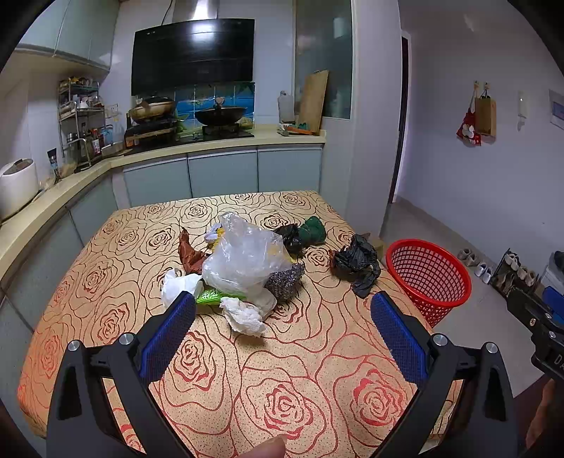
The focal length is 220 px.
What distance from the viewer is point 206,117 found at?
1.048 metres

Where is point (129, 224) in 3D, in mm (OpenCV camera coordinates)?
(-406, -26, 477)

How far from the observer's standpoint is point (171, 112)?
1.038m

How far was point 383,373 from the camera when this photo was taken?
0.193 m

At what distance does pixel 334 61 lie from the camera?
33.96 inches

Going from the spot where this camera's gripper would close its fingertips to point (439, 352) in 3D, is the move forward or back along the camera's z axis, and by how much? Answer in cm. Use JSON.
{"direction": "back", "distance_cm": 7.5}

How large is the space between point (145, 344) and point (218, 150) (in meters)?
1.082

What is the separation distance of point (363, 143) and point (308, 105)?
0.461 metres

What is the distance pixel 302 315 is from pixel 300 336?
0.033 metres

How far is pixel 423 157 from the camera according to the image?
184.0cm

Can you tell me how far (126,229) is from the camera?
0.454 m

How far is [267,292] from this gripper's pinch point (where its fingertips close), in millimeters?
141

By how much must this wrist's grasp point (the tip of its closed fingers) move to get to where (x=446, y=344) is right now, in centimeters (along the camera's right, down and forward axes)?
(6.5, 0.8, -7.2)

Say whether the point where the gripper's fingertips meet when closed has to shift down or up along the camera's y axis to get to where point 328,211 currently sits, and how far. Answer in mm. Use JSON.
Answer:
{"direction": "up", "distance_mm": 91}

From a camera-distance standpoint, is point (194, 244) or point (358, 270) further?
point (194, 244)

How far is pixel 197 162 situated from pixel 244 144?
254 millimetres

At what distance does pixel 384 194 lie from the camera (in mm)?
1140

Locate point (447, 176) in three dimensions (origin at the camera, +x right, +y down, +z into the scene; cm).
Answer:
(161.7, -56.5, 161.4)

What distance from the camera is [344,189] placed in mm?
1073

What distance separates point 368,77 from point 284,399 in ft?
3.748

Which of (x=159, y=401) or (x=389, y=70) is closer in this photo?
(x=159, y=401)

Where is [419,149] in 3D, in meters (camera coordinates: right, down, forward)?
(1.480, -0.906, 1.867)

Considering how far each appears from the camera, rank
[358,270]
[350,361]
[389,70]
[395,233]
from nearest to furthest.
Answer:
1. [350,361]
2. [358,270]
3. [389,70]
4. [395,233]

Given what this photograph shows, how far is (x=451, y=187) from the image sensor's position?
1595 millimetres

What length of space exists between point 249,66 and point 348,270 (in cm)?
150.2

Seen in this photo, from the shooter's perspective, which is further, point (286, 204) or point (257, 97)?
point (257, 97)

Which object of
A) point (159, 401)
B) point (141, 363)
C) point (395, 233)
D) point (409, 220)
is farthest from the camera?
point (409, 220)
